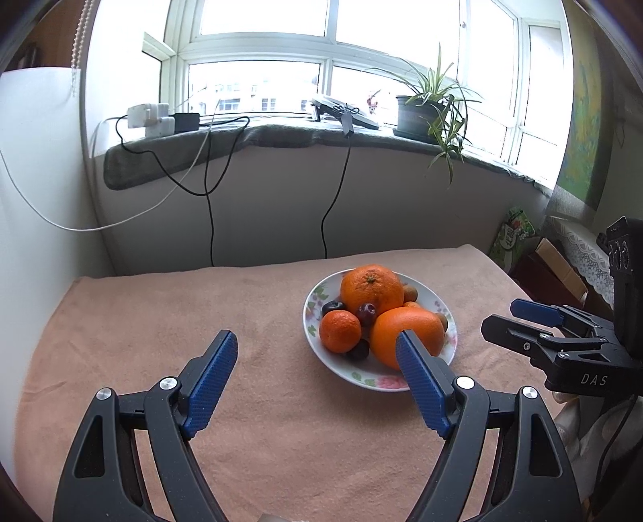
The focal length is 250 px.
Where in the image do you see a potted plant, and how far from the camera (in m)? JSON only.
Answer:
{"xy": [426, 112], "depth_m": 0.474}

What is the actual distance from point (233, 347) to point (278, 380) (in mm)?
134

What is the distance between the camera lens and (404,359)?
0.10 m

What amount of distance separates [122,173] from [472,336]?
638 mm

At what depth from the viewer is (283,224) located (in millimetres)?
491

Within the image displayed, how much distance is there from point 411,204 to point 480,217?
0.31m

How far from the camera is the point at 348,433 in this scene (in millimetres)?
180

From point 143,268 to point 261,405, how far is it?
0.45m

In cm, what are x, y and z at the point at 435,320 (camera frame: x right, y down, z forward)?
(11.0, 5.0, 20.7)

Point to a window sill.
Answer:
[281,134]

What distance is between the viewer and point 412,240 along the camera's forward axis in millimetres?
625

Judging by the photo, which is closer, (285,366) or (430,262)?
(285,366)

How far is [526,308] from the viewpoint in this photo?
0.17 meters

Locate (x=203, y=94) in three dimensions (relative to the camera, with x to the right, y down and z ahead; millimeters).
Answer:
(-536, -821, 867)

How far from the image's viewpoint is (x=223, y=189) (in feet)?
1.37

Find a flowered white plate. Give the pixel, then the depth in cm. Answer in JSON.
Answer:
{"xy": [317, 295], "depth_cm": 28.8}

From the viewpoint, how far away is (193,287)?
0.32m

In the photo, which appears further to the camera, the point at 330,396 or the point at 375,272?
the point at 375,272

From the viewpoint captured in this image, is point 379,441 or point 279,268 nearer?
point 379,441

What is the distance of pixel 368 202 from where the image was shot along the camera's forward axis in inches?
20.55

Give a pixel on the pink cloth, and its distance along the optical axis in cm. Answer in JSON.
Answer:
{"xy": [160, 321], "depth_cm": 25.9}
